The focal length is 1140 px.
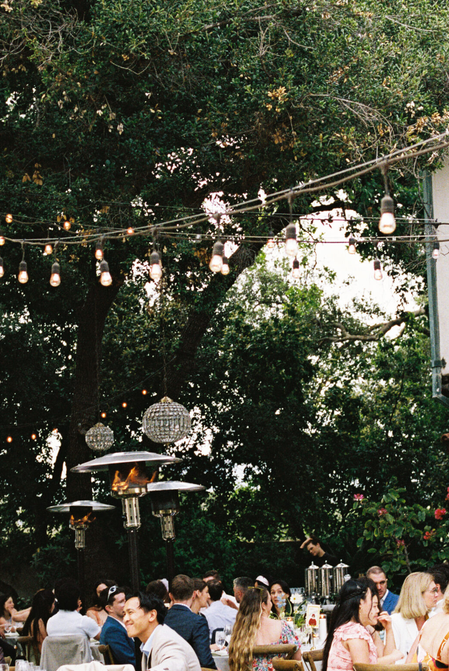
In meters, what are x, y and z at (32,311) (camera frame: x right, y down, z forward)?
(-3.14, -0.39, 18.64)

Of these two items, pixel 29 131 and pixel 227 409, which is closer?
pixel 29 131

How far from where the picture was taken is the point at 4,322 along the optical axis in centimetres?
1894

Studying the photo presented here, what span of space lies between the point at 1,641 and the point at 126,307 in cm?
982

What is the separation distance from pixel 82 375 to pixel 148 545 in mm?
4520

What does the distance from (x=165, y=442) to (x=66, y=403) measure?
17.7ft

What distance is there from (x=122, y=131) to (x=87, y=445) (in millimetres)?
4984

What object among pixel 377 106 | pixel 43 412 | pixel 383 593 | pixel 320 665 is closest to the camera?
pixel 320 665

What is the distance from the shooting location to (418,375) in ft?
66.9

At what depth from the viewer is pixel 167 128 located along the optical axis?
12627mm

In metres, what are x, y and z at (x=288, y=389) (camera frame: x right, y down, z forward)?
(1.15, 0.96, 20.31)

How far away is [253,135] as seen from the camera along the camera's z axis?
12.7 meters

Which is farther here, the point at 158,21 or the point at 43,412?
the point at 43,412

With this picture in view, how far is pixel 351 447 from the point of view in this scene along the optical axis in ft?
67.5

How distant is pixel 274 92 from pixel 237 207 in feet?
4.93

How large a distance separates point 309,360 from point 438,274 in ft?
19.5

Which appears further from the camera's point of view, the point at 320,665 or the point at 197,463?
the point at 197,463

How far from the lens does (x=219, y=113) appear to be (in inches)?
488

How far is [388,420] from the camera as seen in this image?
2047 cm

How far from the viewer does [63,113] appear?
492 inches

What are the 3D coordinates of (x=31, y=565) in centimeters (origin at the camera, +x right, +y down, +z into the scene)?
(-361, 430, 2112)

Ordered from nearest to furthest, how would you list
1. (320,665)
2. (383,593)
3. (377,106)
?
(320,665) < (383,593) < (377,106)

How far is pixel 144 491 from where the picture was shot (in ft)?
38.8
